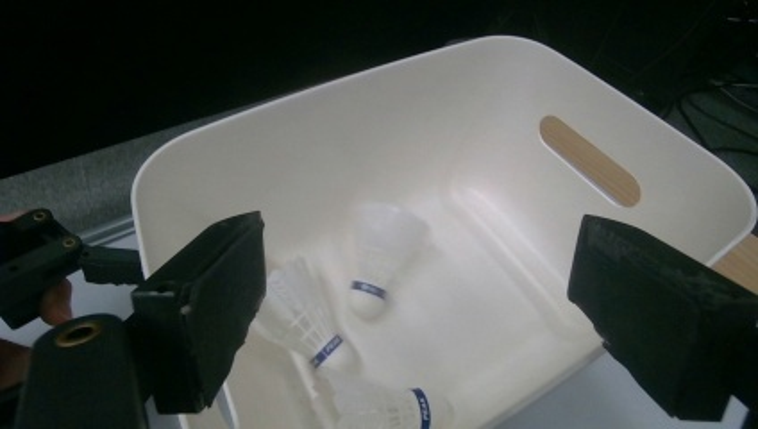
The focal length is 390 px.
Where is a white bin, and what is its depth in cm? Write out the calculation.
Location: (413, 136)
Opposite edges: (361, 368), (525, 42)
Apparent size = sqrt((525 - 361)^2 + (368 - 42)^2) = 365 px
Actual size: about 25.0 cm
Depth = focal length * actual size / apparent size = 390 * 25.0 / 365 = 26.7 cm
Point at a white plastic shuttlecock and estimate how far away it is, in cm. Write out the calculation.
Location: (390, 229)
Opposite edges: (385, 302), (393, 206)
Apparent size = sqrt((393 - 385)^2 + (302 - 206)^2) = 96 px
Actual size: about 8.4 cm
Depth = focal length * actual size / apparent size = 390 * 8.4 / 96 = 34.1 cm
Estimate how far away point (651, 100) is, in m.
1.393
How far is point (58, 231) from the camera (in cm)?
20.8
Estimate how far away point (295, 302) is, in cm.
25.0
